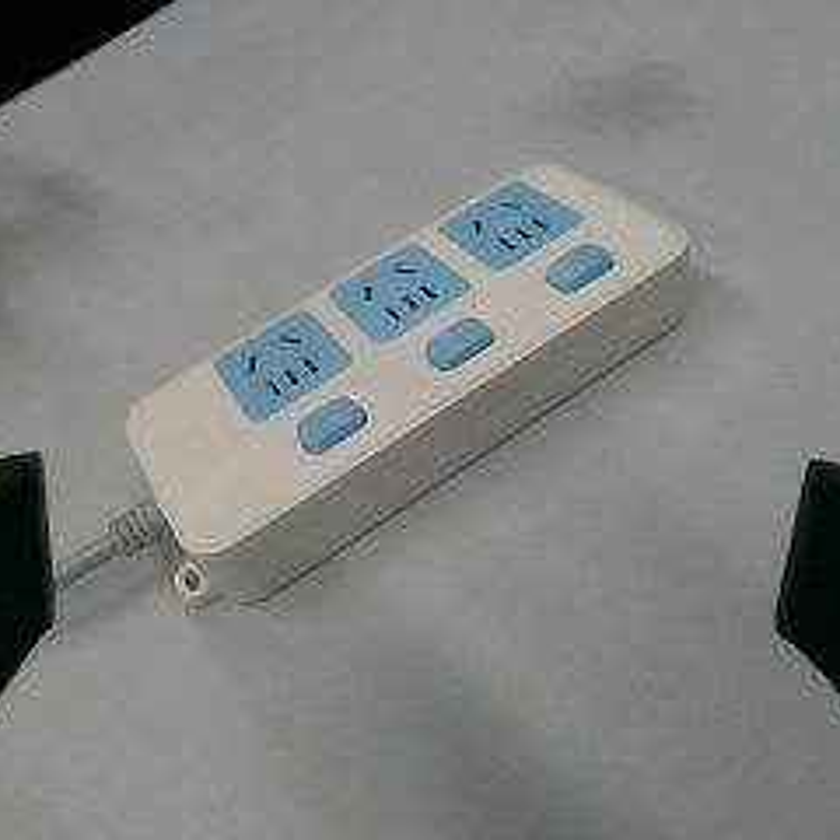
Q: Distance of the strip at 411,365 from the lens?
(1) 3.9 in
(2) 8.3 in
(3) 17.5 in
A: (2)
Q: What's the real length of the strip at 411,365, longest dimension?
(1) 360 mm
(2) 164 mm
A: (2)
